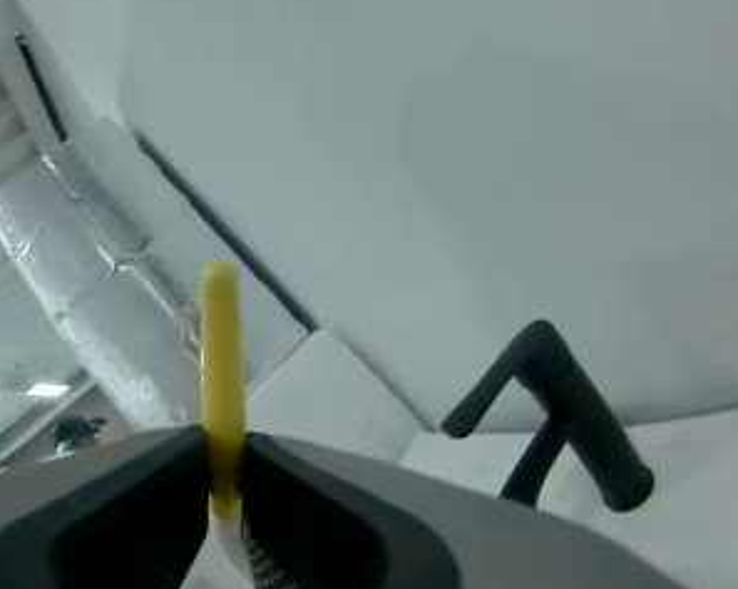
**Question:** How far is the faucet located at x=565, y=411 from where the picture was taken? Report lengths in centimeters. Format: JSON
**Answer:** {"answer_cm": 26.6}

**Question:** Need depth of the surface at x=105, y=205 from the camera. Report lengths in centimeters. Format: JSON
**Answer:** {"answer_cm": 60.2}

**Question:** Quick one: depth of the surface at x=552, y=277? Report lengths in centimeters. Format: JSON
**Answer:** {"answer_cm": 33.7}

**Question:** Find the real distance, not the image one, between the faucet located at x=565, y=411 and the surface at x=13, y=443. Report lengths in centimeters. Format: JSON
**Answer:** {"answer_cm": 636.2}

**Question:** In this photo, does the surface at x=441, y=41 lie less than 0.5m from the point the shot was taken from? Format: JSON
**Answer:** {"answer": true}

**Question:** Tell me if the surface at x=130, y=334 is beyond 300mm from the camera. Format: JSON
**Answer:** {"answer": true}

